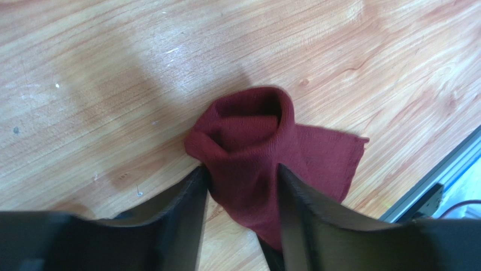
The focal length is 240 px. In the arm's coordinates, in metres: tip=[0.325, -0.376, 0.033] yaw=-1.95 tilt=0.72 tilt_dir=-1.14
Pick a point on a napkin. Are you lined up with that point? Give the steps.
Napkin: pixel (248, 146)
Where the gripper would land if it went straight down: (242, 169)
Error right in the picture ≈ 0.001 m
Error up in the picture ≈ 0.017 m
Picture right, in the arm's axes = (cos(yaw), sin(yaw)) = (cos(-1.95), sin(-1.95)) = (-0.370, -0.929)
Picture up, in the arm's axes = (-sin(yaw), cos(yaw)) = (0.929, -0.370)
Move = error right × picture right + error up × picture up = 0.001 × (-0.370, -0.929) + 0.017 × (0.929, -0.370) = (0.015, -0.007) m
Goal = tip + move = (0.325, -0.376) + (0.015, -0.007) = (0.340, -0.383) m
Distance to move = √(0.015² + (-0.007)²) = 0.017 m
Lined up (within 0.02 m)? 0.017 < 0.02, so yes
